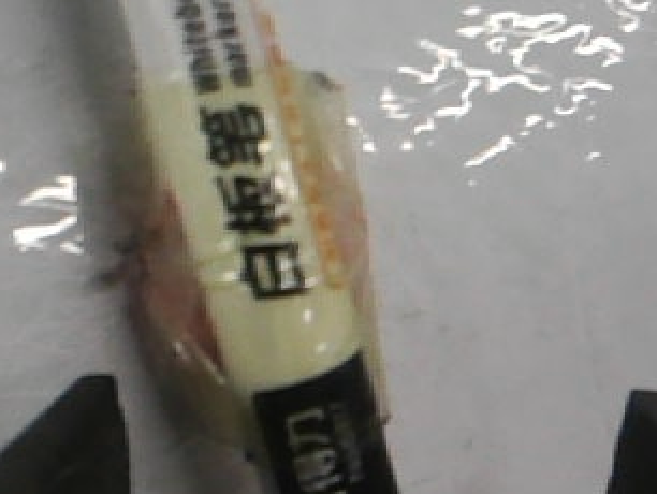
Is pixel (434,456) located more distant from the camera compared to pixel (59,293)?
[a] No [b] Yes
b
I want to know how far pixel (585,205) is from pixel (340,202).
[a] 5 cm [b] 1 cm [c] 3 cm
a
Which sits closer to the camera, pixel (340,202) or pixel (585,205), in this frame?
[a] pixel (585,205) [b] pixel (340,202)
b
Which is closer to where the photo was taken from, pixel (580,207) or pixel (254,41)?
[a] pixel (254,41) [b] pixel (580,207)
a
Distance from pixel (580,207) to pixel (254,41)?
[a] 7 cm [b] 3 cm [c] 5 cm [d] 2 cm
a
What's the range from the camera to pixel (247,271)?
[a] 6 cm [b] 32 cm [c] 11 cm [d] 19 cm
c
